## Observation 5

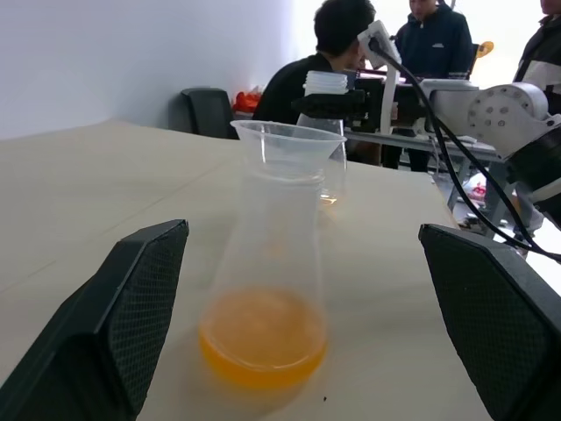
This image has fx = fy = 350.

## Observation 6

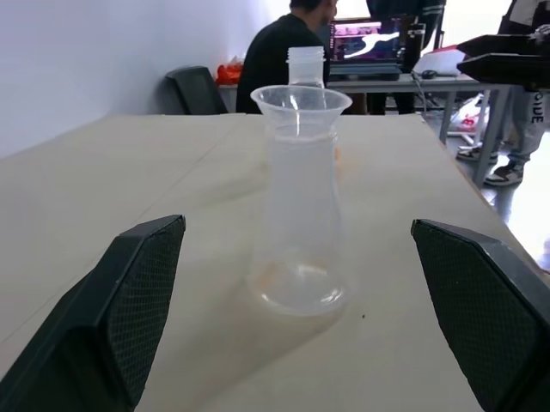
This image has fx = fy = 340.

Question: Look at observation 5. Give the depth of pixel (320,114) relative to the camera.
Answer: Depth: 364 mm.

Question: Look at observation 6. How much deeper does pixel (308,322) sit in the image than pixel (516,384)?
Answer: The gap is 188 mm.

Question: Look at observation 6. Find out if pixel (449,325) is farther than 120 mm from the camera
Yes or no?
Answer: No.

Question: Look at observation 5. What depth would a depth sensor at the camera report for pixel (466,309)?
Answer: 75 mm or so.

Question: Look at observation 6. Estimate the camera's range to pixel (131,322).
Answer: 66 mm.

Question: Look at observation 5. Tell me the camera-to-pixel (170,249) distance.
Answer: I'd estimate 87 mm.

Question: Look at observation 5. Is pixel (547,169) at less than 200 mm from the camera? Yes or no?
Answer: No.

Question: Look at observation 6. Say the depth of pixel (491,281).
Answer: Close to 67 mm.

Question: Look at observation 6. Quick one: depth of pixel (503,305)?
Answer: 64 mm from the camera.

